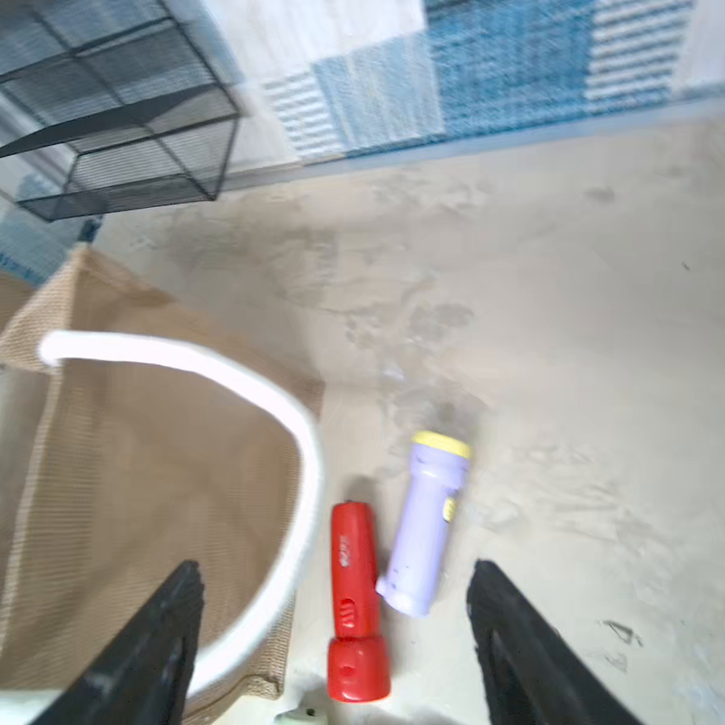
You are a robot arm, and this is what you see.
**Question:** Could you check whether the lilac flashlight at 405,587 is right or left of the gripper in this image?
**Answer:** right

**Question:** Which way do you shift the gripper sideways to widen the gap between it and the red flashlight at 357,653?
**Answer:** left

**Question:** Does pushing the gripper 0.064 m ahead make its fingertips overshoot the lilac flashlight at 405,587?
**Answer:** no

